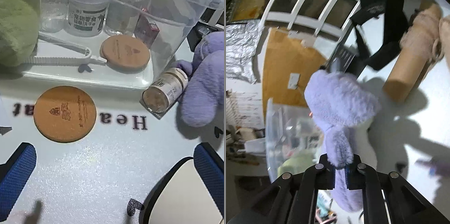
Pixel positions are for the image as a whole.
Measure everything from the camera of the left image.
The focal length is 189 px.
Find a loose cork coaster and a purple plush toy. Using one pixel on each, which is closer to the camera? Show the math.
Loose cork coaster: pixel (64, 113), depth ≈ 27.8 cm
Purple plush toy: pixel (223, 76), depth ≈ 23.8 cm
Depths: 23.8 < 27.8
Answer: purple plush toy
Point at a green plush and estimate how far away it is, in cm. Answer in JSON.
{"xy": [7, 14], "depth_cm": 21.5}
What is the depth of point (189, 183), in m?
0.205
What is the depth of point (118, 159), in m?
0.258
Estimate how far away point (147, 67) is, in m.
0.317
